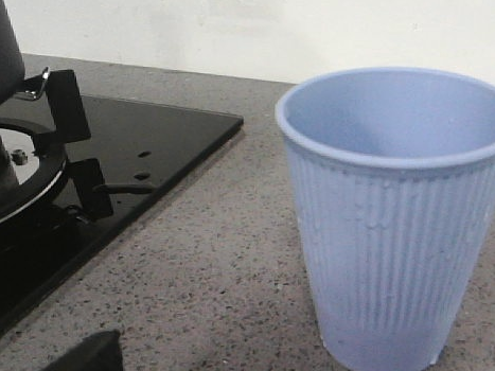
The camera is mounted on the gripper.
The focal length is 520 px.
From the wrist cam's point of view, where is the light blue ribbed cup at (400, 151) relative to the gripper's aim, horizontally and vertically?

Right by 3.4 centimeters, then up by 2.1 centimeters.

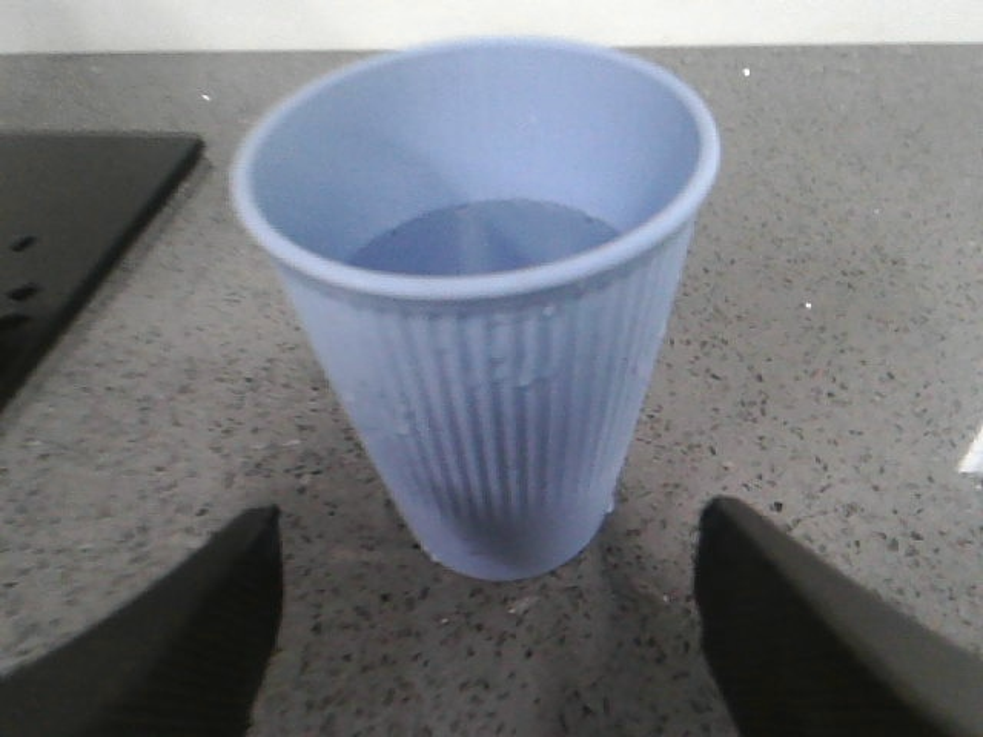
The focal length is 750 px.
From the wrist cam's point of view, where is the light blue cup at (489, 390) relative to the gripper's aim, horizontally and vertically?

Left by 0.2 centimeters, then up by 2.4 centimeters.

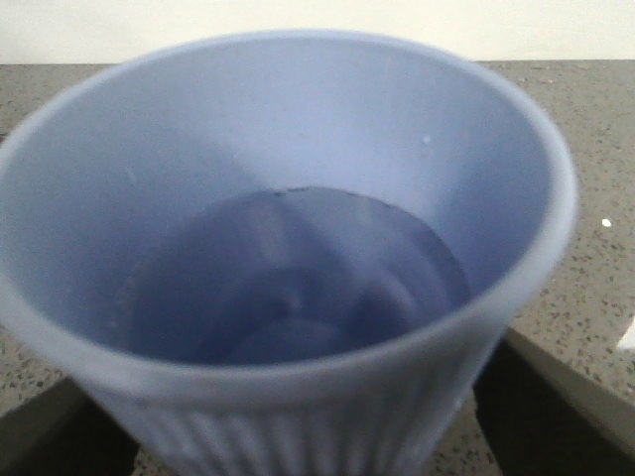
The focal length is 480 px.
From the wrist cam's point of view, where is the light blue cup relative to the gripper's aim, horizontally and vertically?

Right by 1.8 centimeters, then up by 5.4 centimeters.

